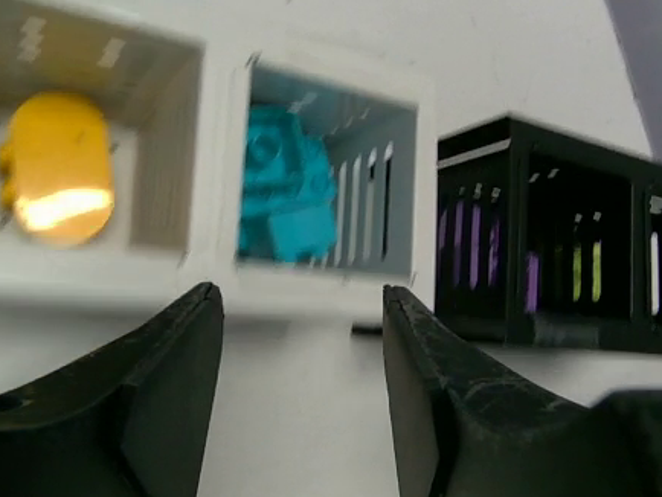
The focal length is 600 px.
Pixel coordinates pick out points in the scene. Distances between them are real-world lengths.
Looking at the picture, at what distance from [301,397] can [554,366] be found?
0.21 m

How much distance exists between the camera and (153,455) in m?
0.09

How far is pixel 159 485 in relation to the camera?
9.4 cm

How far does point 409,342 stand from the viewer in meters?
0.10

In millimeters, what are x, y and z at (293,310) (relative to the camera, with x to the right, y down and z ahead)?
(-13, 22, 212)

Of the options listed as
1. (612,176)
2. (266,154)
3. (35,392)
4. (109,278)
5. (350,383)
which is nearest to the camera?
(35,392)

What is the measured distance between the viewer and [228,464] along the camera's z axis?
12.95 inches

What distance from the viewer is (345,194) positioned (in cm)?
28.9

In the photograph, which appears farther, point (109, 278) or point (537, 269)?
point (537, 269)

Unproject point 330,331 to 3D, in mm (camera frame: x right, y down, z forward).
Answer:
(0, 50, 367)

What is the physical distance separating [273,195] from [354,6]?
19.8 centimetres

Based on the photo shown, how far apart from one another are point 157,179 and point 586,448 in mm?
228

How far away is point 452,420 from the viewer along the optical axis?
0.239 feet

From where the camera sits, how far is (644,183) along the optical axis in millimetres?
317

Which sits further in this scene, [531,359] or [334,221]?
[531,359]

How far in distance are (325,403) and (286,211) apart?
0.487 feet

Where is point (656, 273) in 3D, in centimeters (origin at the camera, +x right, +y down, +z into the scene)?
(21.2, 1.6, 39.0)

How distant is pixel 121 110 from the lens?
0.27 meters

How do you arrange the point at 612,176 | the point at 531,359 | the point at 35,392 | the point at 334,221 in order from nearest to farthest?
1. the point at 35,392
2. the point at 334,221
3. the point at 612,176
4. the point at 531,359

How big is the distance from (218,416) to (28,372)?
0.10 meters

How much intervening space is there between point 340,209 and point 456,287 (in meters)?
0.07

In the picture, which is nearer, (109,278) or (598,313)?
(109,278)

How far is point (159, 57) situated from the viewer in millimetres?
214
